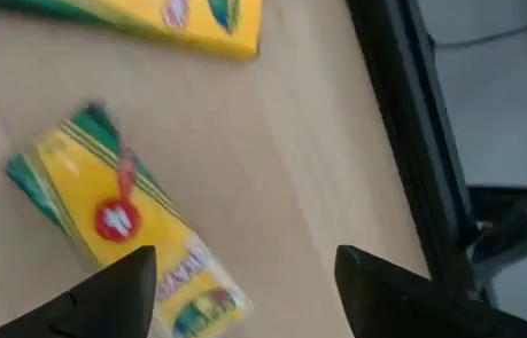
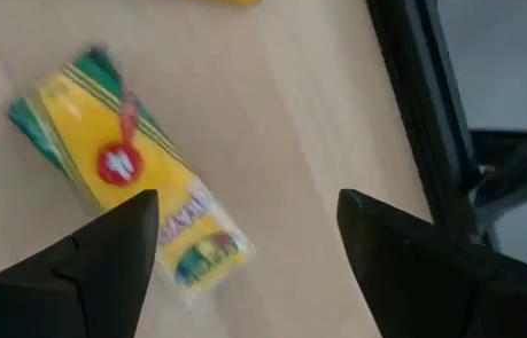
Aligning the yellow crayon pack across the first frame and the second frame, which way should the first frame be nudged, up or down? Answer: up
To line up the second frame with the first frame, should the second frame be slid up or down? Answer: down
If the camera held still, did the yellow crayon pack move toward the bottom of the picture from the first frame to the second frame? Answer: no
